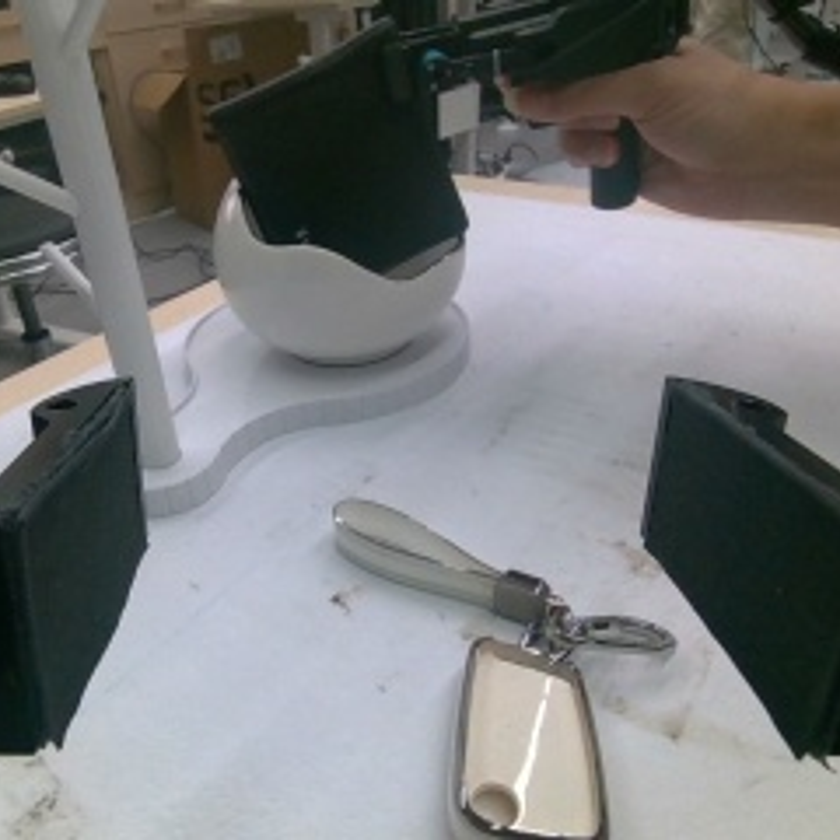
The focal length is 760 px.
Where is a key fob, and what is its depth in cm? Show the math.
Position in the image: (526, 764)
Edges: (456, 738), (593, 738)
Span in pixels = 593 - 456 = 137 px
Real span ≈ 3.9 cm
Distance = focal length · real span / span in pixels = 760 · 3.9 / 137 = 21.6 cm
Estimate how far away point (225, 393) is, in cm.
39.8
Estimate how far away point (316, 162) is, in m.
0.341
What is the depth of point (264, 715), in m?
0.245
